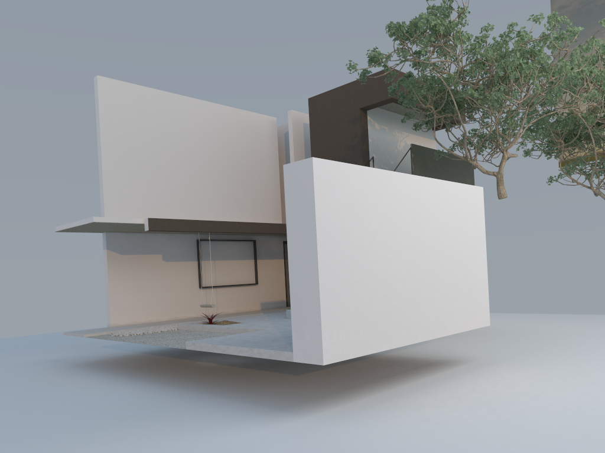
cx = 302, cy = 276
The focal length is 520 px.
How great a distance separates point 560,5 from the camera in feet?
69.2

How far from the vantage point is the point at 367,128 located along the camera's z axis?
1330cm

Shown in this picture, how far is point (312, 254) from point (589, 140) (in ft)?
44.3

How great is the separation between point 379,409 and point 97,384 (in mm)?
5026

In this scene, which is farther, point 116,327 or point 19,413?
point 116,327

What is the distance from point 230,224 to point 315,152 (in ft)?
12.0

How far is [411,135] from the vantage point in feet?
48.4

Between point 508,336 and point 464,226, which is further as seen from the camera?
point 508,336

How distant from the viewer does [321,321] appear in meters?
5.89

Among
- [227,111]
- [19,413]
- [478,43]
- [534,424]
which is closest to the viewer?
[534,424]

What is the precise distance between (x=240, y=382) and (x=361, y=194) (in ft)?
12.2

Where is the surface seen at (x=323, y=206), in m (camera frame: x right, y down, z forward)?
(0.24, -0.79, 5.99)

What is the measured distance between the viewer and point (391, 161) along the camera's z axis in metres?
14.0

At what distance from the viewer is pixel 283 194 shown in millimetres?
16786

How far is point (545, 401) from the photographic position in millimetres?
6271

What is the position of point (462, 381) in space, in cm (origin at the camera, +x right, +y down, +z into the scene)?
(233, 154, 759)

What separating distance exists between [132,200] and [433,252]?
7.84m

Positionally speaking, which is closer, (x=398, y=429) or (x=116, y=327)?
(x=398, y=429)

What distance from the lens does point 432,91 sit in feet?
33.1

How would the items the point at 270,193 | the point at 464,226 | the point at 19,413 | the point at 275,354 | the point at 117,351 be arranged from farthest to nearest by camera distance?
1. the point at 270,193
2. the point at 117,351
3. the point at 464,226
4. the point at 19,413
5. the point at 275,354

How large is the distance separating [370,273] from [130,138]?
27.6 ft

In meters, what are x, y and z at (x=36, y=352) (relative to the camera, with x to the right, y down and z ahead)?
(-6.93, 2.00, 13.61)

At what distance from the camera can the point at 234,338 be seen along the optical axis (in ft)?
26.0
